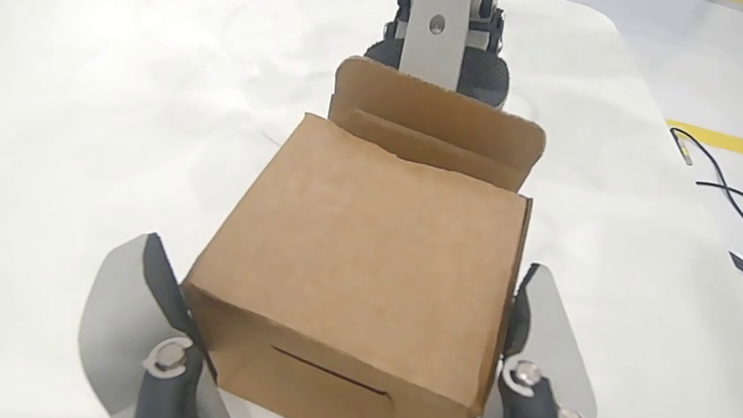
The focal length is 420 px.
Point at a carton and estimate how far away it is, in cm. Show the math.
Location: (363, 257)
Edges: (244, 197), (506, 313)
Size in the image = √((506 − 244)² + (313 − 197)²) = 287 px
True size ≈ 7.7 cm
Depth = focal length × true size / size in the image = 420 × 7.7 / 287 = 11.3 cm
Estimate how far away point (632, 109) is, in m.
0.34
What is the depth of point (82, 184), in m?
0.21
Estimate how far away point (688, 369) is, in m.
0.20
